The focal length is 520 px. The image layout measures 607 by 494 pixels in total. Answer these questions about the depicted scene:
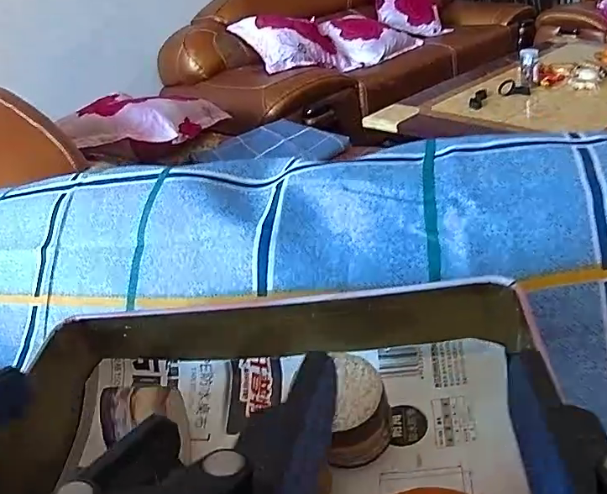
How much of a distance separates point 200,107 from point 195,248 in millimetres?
1425

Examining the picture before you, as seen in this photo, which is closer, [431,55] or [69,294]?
[69,294]

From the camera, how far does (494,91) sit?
4.772 feet

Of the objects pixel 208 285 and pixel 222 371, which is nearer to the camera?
pixel 222 371

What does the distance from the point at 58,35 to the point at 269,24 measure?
99.5 centimetres

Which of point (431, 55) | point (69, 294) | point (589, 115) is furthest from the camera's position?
point (431, 55)

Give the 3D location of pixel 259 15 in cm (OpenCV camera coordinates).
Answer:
(-24.1, -105.8, 222.6)

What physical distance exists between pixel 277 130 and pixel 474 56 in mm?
1562

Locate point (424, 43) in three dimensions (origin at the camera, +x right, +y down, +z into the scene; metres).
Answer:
(0.596, -1.060, 2.478)

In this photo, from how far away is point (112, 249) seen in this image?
0.916ft

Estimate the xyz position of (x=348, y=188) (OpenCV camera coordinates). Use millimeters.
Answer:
(22, -28, 249)

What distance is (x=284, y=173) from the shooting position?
0.28m

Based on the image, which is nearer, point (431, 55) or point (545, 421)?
point (545, 421)

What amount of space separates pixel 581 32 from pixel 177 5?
2284mm

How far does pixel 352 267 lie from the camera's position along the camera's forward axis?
0.23 m

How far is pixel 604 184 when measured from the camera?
202 mm

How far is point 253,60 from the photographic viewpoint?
2.20m

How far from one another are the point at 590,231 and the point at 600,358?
57mm

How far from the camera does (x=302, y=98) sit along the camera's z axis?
188.4 centimetres

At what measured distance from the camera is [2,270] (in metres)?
0.30

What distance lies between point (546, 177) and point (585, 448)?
6.82 inches

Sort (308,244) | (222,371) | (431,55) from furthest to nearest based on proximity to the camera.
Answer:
(431,55) → (308,244) → (222,371)

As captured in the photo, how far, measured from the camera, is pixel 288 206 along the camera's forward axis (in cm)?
25.5
